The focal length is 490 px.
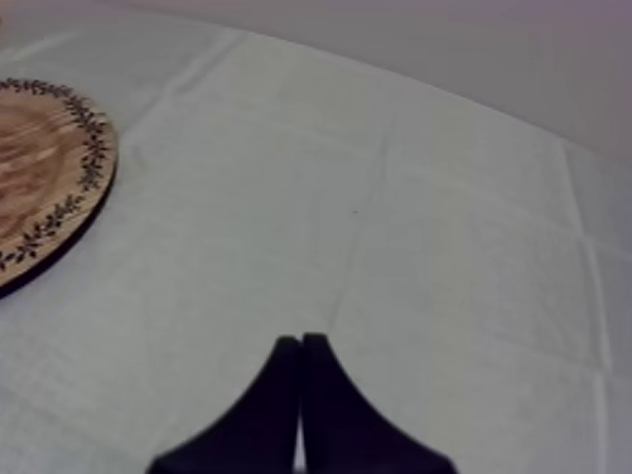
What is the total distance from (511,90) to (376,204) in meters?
0.309

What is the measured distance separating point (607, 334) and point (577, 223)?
0.473 ft

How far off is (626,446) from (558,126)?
0.441 metres

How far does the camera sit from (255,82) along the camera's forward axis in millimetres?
515

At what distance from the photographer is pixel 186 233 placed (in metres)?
0.347

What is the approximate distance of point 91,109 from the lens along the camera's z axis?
410 mm

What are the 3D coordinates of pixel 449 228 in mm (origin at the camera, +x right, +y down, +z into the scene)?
(115, -7, 414)

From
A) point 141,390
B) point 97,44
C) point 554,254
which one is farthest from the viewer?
point 97,44

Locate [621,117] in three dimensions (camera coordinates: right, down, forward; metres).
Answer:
(0.417, -0.164, 0.563)

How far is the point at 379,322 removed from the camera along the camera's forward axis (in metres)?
0.330

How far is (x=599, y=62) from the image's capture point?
533 mm

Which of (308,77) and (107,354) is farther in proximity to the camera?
(308,77)

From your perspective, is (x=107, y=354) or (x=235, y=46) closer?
(x=107, y=354)

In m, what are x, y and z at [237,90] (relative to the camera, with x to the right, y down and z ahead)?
(-0.083, -0.155, 0.497)

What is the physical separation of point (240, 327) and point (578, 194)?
0.417 metres

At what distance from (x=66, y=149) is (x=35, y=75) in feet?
0.514

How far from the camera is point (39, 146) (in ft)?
1.201

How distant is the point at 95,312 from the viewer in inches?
11.17

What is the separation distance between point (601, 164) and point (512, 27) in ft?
0.708

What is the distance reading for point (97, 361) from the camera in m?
0.262

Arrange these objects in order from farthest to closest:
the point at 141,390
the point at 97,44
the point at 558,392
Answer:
the point at 97,44 > the point at 558,392 > the point at 141,390

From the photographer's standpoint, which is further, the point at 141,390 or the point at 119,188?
the point at 119,188

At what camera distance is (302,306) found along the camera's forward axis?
32.5 cm
